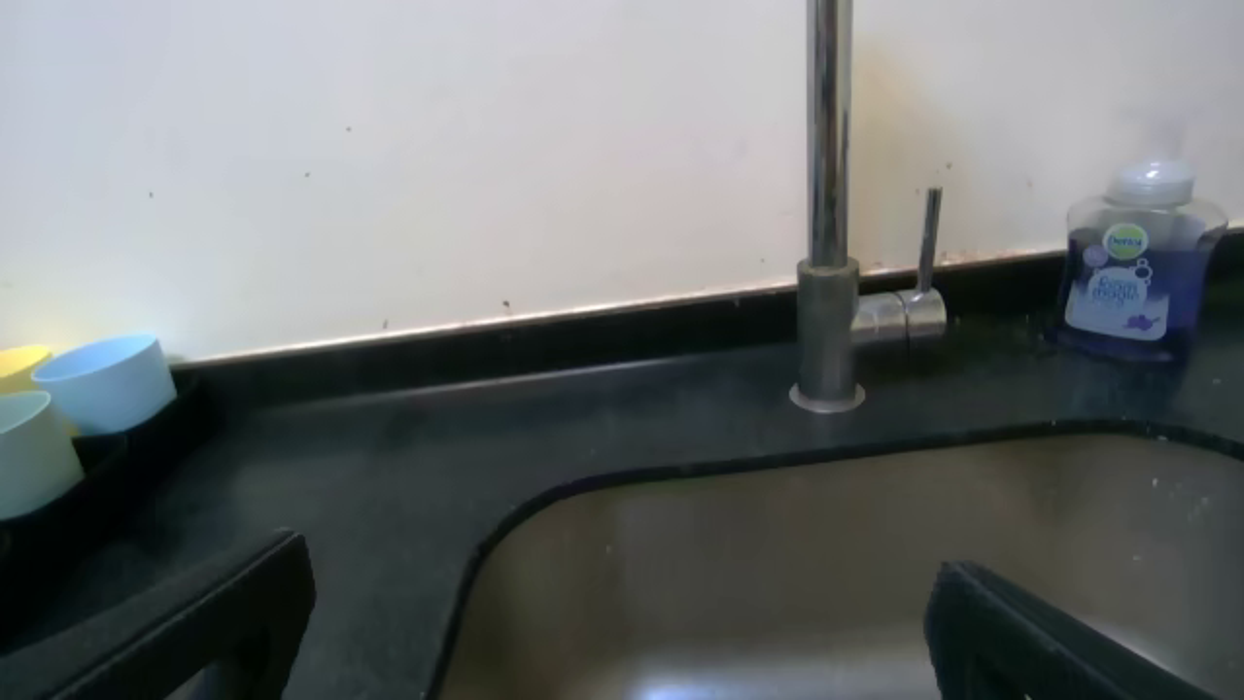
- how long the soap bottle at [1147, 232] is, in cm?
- About 12.6 cm
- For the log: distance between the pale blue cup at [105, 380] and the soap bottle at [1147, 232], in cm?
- About 70.7 cm
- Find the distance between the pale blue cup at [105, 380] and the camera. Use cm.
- About 45.1 cm
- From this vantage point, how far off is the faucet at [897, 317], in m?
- About 0.394 m
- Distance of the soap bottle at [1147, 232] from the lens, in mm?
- About 397 mm
